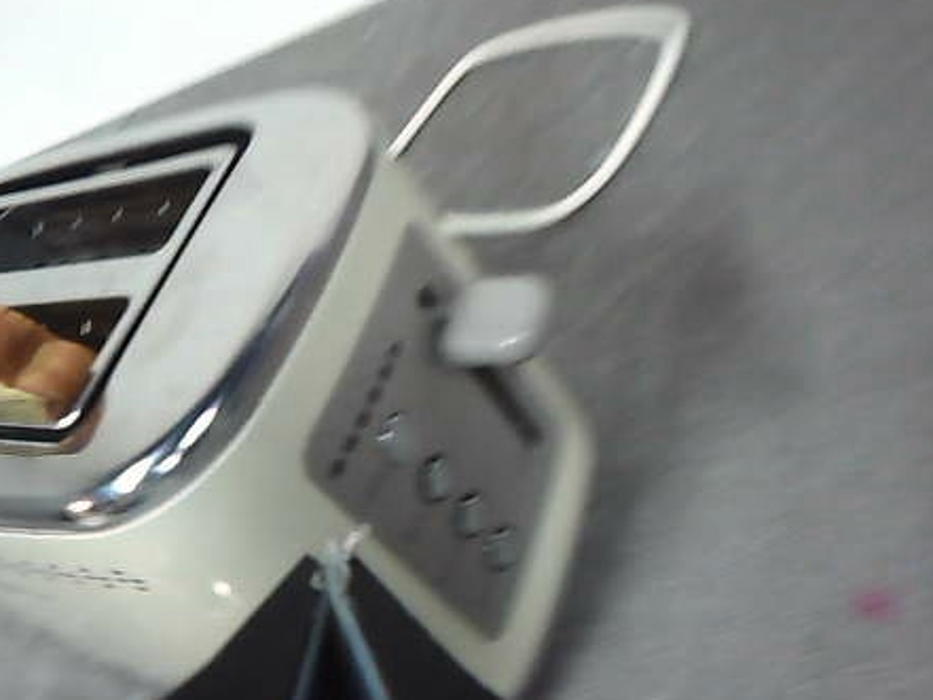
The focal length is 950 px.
To get the toaster sliding away from the grey lever button at (496, 322), which side of it do I hit, left or right, camera view? Return JSON. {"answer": "right"}
If this photo were turned upside down, would the grey lever button at (496, 322) show up to the left or right of the toaster? Return JSON. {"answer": "left"}
